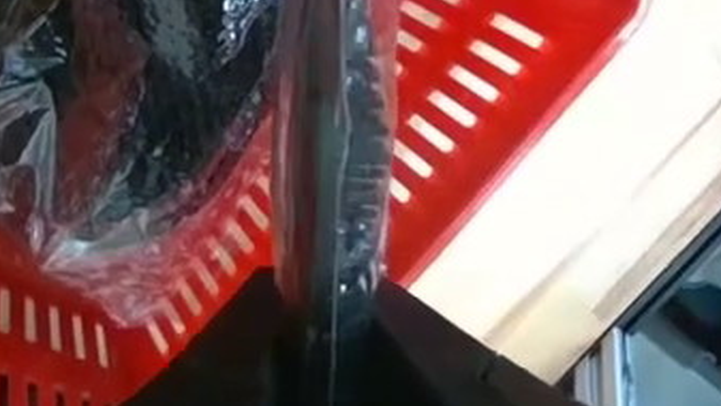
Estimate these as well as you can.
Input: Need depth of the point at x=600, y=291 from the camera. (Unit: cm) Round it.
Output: 31 cm
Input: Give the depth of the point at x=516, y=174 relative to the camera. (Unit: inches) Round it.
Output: 9 in
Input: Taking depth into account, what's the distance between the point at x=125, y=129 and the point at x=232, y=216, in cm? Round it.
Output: 3 cm
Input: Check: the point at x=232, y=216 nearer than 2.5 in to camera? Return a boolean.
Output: false
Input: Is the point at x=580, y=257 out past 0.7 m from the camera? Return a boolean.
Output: false
